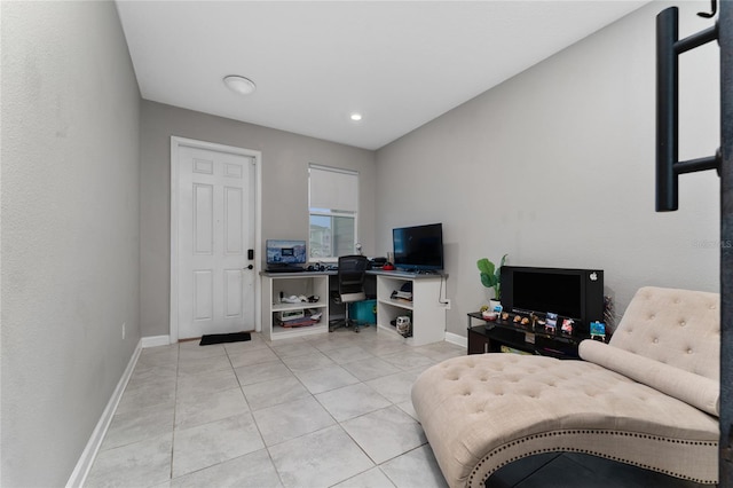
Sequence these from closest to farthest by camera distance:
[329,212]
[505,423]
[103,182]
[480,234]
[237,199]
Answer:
1. [505,423]
2. [103,182]
3. [480,234]
4. [237,199]
5. [329,212]

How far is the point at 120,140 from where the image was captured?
2475 mm

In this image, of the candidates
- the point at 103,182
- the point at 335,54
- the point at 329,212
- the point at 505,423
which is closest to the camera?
the point at 505,423

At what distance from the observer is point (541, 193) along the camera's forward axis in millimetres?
2818

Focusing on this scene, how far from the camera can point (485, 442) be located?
1262 millimetres

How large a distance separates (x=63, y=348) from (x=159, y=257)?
258cm

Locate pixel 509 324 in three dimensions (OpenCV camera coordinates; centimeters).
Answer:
(123, 70, 272)

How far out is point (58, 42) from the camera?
1296 mm

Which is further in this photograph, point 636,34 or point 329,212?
point 329,212

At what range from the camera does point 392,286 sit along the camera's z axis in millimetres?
4316

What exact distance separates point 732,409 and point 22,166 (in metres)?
1.72

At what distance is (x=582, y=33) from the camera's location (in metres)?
2.49

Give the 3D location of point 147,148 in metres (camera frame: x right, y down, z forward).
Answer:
(-2.48, -1.08, 3.57)

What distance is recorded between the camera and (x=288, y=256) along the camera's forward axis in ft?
13.8

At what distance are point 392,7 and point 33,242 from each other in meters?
2.43

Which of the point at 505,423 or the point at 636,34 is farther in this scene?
the point at 636,34

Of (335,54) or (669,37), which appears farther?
(335,54)

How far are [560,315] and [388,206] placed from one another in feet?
9.61

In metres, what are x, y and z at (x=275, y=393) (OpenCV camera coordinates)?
(-0.69, 1.14, 2.40)

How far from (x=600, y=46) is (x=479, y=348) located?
2.60 meters

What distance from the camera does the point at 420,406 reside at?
172 centimetres

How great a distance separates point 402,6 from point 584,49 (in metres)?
1.54

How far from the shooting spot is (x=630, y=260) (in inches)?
88.4
